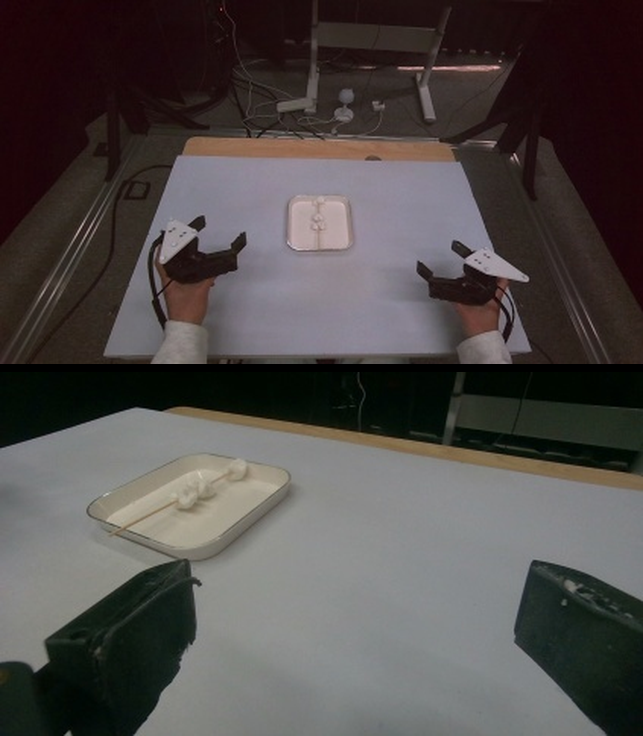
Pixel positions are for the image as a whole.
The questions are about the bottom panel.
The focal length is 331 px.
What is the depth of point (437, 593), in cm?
22.3
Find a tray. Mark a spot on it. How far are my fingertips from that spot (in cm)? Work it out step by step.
Where the fingertips would meet: at (347, 573), depth ≈ 11.2 cm
Tray: at (228, 534), depth ≈ 26.0 cm
Ahead = object depth - fingertip depth = 26.0 - 11.2 = 14.8 cm
Right of the fingertips ≈ -8.2 cm
Down from the fingertips ≈ -2.1 cm
Straight-line distance = √(ahead² + right² + down²) = √(14.8² + (-8.2)² + (-2.1)²) = 17.0 cm
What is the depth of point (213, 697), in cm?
17.2
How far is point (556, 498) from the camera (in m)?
0.315
